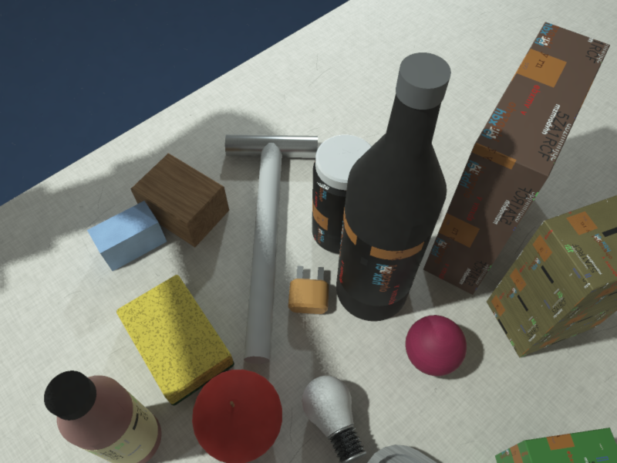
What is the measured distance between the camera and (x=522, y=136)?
411 mm

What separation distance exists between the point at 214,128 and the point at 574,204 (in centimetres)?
44.4

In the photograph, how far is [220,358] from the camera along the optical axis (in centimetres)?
50.7

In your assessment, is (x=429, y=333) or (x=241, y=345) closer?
(x=429, y=333)

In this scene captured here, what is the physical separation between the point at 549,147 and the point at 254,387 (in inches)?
11.88

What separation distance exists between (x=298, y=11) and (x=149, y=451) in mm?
1711

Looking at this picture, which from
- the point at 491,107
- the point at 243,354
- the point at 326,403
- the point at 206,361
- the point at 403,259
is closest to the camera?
the point at 403,259

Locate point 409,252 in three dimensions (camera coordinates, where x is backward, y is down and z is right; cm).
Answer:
(-43.5, 1.7, 8.1)

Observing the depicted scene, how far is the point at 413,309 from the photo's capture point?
1.849 ft

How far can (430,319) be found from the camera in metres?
0.506

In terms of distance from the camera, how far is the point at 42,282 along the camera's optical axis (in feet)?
1.897

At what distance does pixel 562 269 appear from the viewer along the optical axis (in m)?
0.426

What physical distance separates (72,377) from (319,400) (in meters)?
0.206

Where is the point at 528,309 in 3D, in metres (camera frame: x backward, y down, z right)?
(-0.492, 0.070, 0.200)

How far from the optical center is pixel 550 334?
0.491 metres

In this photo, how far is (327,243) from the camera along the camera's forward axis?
1.899 feet

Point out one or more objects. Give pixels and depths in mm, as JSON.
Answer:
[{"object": "box", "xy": [561, 279], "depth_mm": 432}, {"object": "bottle", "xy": [102, 417], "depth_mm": 382}]

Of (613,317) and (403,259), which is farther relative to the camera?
(613,317)
